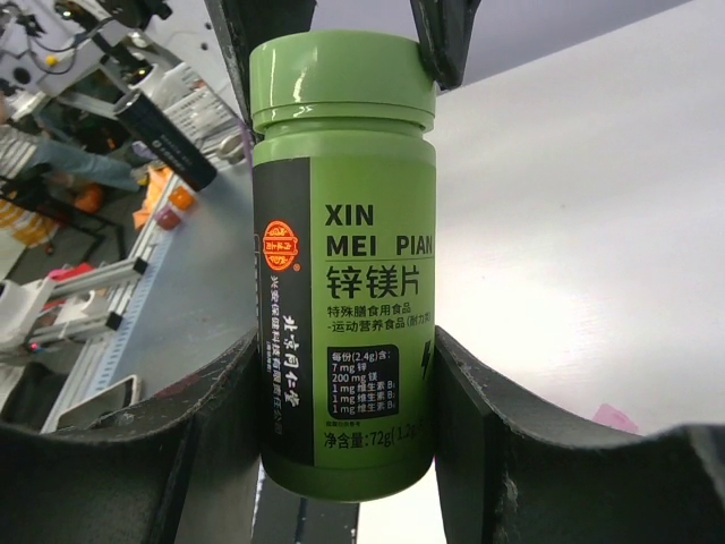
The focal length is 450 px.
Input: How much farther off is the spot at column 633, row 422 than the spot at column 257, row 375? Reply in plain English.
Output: About 9.0 inches further away.
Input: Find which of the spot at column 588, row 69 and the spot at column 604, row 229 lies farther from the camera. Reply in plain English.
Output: I'd go with the spot at column 588, row 69.
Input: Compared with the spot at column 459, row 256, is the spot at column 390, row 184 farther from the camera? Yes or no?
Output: no
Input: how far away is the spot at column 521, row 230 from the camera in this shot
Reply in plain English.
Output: That's 19.6 inches.
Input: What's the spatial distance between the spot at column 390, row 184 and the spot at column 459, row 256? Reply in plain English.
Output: approx 16.9 inches
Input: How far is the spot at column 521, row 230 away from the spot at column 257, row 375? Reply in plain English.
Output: Around 17.3 inches.
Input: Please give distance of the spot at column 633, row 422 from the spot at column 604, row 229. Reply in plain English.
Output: 7.7 inches or so.
